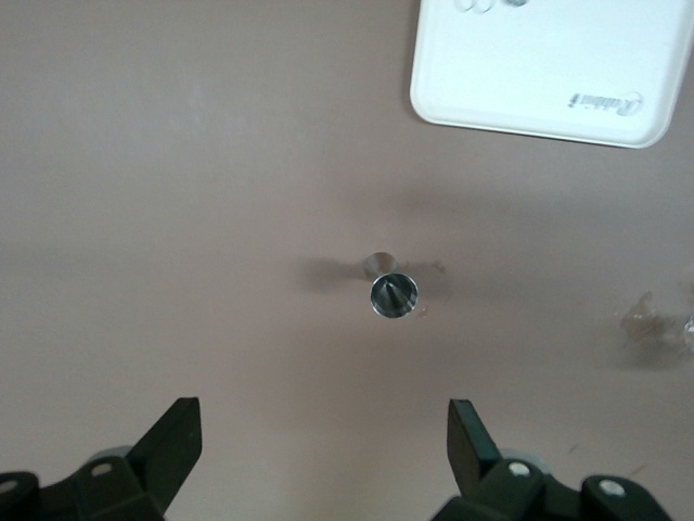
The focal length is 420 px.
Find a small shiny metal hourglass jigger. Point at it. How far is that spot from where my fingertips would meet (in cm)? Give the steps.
Where the fingertips would meet: pixel (324, 424), depth ~ 16.4 cm
Small shiny metal hourglass jigger: pixel (394, 290), depth ~ 42.1 cm
Ahead = object depth - fingertip depth = 42.1 - 16.4 = 25.7 cm
Right of the fingertips ~ 5.4 cm
Down from the fingertips ~ -3.7 cm
Total distance = sqrt(ahead**2 + right**2 + down**2) = sqrt(25.7**2 + 5.4**2 + (-3.7)**2) = 26.5 cm
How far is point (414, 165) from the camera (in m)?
0.49
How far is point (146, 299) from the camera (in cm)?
51.5
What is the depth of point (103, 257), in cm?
50.0
